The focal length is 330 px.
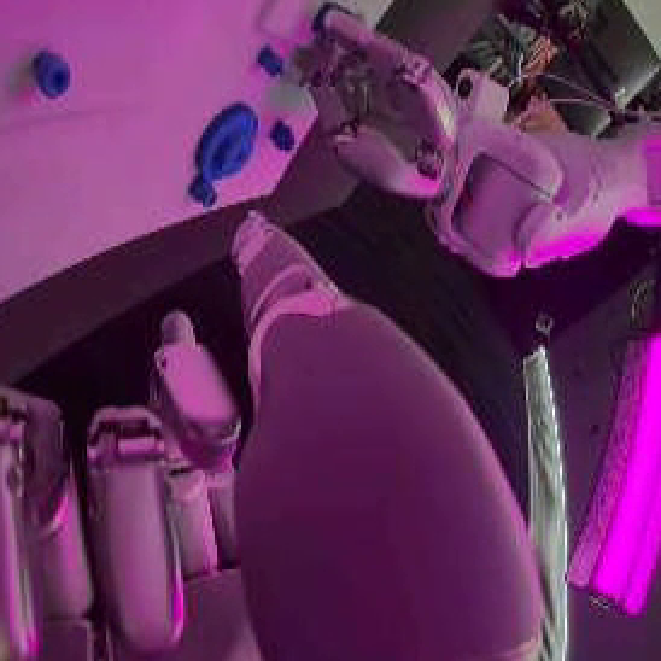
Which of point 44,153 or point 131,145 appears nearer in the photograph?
point 44,153

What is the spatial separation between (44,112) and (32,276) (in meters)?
0.106

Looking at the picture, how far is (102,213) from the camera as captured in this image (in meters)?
0.187

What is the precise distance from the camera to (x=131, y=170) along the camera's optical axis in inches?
7.24

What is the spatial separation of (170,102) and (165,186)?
0.071m

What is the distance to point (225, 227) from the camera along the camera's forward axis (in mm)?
399

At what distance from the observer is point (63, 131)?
117 millimetres

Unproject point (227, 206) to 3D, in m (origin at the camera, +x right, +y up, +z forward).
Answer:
(-0.115, 0.118, 0.355)

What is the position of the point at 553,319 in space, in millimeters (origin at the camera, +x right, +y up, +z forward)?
(1837, 114, 2381)

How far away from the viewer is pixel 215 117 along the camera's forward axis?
22.2 centimetres

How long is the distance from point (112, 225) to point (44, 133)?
0.102m

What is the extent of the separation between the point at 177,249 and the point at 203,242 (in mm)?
47

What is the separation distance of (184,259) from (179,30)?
0.836 feet

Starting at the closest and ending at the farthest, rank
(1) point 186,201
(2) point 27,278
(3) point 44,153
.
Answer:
1. (3) point 44,153
2. (2) point 27,278
3. (1) point 186,201

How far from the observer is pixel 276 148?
1.122 ft

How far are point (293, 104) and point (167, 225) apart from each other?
0.156m

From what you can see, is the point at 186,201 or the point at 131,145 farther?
the point at 186,201

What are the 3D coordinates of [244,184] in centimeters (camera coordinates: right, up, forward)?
(-9.2, 13.3, 34.6)

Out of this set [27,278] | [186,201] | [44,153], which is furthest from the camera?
[186,201]

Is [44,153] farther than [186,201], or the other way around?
[186,201]

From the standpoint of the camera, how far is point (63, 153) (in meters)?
0.126

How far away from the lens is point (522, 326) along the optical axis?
248.6 cm

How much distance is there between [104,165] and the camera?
0.160 metres
